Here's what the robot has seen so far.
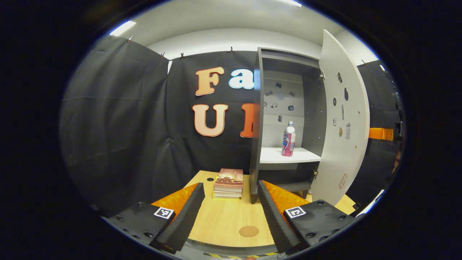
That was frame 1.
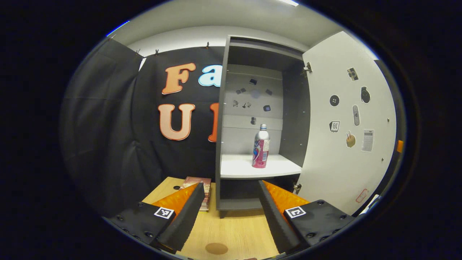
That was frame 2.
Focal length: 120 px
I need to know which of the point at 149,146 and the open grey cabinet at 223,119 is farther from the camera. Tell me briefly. The point at 149,146 is further away.
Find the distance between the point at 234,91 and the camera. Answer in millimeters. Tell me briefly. Depth: 661 millimeters.
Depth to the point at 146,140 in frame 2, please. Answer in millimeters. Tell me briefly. Its depth is about 822 millimeters.
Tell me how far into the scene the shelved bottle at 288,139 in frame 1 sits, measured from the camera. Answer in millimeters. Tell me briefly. The shelved bottle at 288,139 in frame 1 sits about 550 millimeters away.
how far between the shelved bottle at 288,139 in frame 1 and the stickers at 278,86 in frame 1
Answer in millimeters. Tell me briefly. 467 millimeters or so.
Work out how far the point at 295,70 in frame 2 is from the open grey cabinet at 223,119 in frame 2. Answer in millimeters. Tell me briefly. I get 518 millimeters.
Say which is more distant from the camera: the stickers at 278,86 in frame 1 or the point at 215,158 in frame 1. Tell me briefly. The point at 215,158 in frame 1 is more distant.
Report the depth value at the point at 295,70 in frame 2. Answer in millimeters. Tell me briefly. It's about 496 millimeters away.
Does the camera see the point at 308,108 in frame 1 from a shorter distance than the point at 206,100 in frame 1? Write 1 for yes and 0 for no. 1
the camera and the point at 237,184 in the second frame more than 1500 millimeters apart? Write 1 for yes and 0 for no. 0
